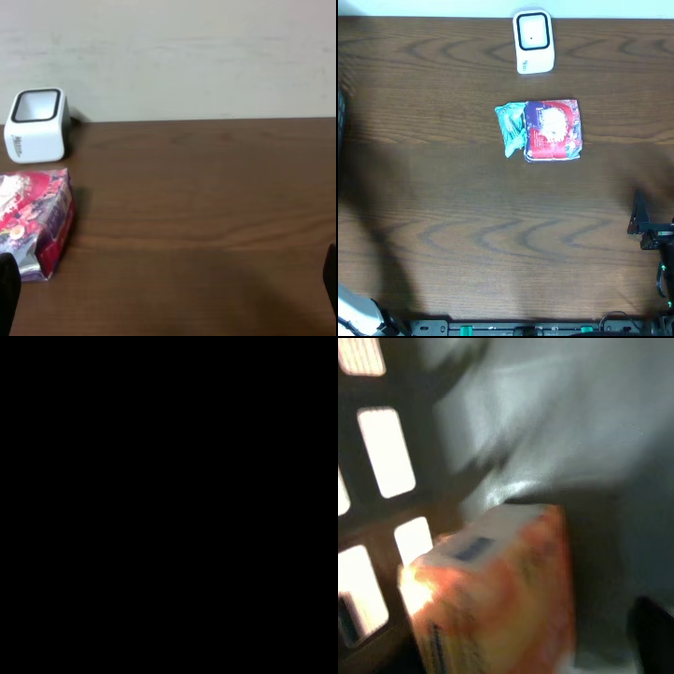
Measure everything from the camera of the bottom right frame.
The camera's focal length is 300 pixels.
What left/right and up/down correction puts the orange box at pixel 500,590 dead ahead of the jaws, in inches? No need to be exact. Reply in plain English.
In the wrist camera view, aligning the jaws with the orange box at pixel 500,590 takes a move of 0 in to the left and 1 in up.
